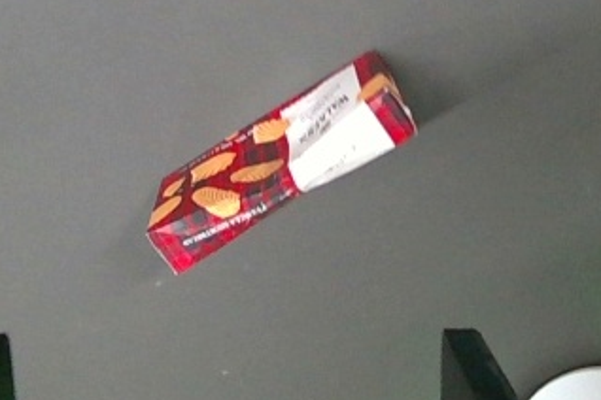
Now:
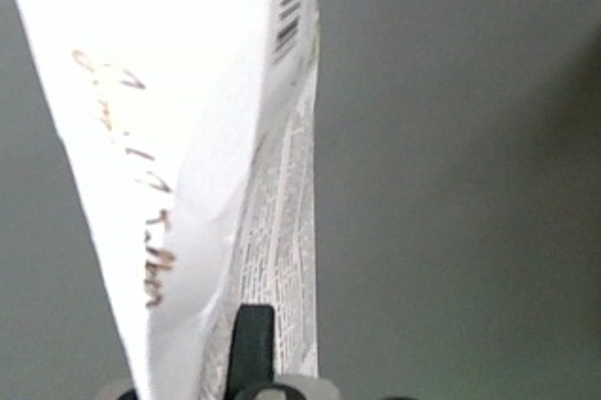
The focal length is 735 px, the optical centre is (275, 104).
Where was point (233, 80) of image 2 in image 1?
moved
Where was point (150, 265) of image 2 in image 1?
moved
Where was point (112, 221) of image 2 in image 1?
moved
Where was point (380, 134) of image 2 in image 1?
out of view
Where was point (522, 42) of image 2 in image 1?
out of view
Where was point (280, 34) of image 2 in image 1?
moved
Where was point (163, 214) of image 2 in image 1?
moved
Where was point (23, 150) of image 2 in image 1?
out of view
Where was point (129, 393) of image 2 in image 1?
on the gripper
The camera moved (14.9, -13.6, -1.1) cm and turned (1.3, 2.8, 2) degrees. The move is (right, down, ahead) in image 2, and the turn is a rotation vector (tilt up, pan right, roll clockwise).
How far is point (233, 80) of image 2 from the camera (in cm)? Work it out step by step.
Same point in image 1: it moved, so can't triangulate
Estimated depth ≈ 9.1 cm
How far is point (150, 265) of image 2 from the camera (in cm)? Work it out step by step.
Same point in image 1: it moved, so can't triangulate
Estimated depth ≈ 9.3 cm
